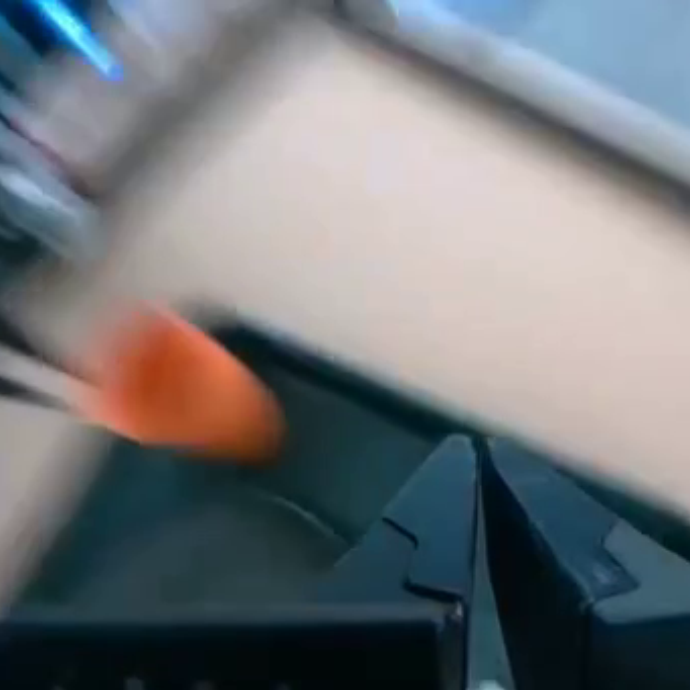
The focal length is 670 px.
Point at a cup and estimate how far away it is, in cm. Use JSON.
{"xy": [179, 385], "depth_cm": 40.6}
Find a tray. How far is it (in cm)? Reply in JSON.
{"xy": [290, 504], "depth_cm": 44.4}
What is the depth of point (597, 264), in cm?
43.9
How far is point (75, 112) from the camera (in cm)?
66.1
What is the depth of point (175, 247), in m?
0.57
